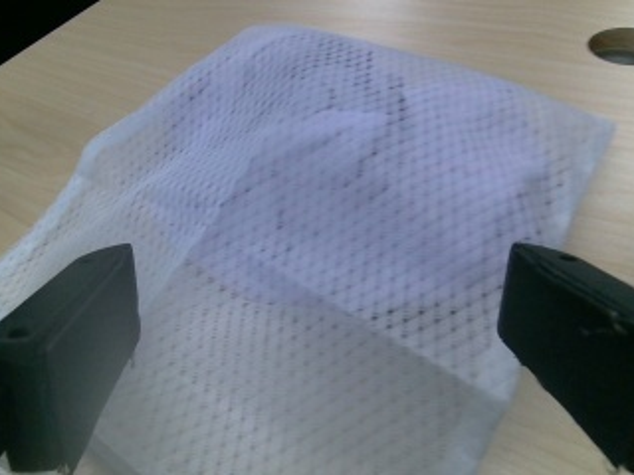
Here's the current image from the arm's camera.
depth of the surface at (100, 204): 0.27 m
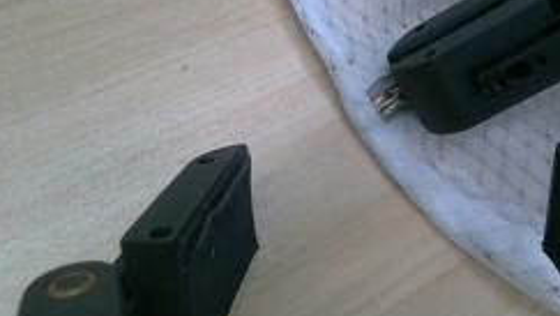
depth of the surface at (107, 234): 0.12 m
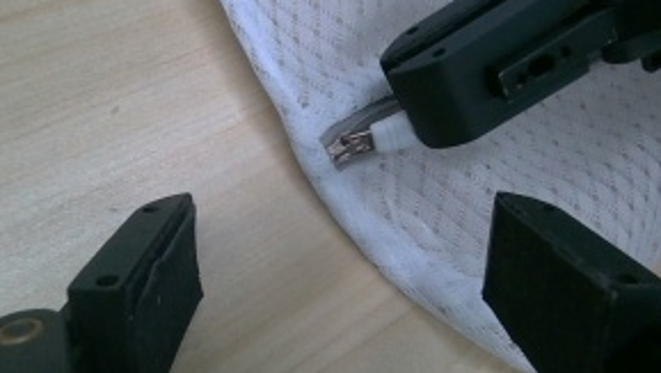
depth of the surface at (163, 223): 0.08 m
